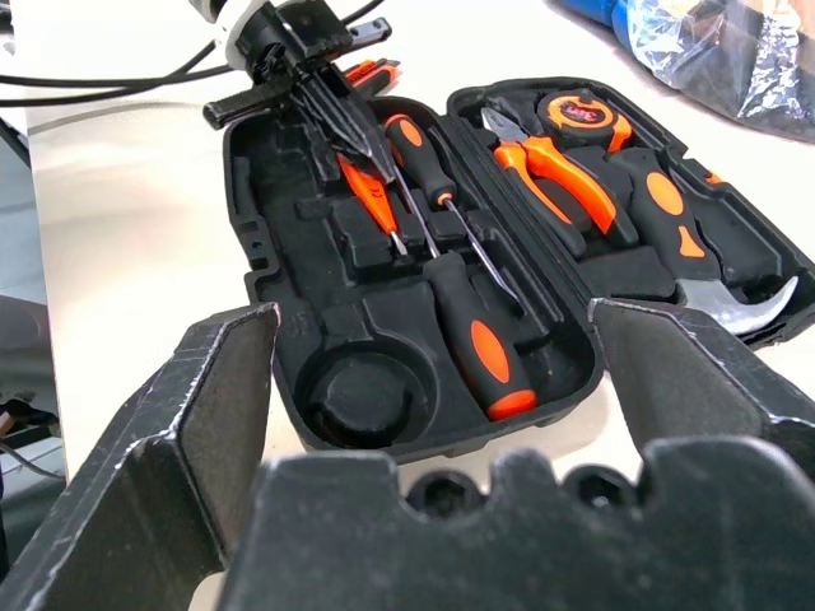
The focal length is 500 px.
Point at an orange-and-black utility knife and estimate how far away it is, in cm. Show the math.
Position in the image: (576, 117)
Endpoints: (541, 116), (629, 123)
Apparent size = √((629 - 541)² + (123 - 116)²) = 88 px
Real size ≈ 6.1 cm
Distance from the camera = focal length · real size / apparent size = 500 · 6.1 / 88 = 34.7 cm
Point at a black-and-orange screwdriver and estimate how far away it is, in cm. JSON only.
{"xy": [488, 357], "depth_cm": 22.1}
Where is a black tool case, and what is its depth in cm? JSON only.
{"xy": [369, 378], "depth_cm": 21.6}
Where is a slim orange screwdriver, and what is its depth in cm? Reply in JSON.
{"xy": [366, 187], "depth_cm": 28.4}
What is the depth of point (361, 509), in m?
0.046
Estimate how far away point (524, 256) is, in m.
0.262
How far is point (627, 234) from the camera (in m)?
0.278
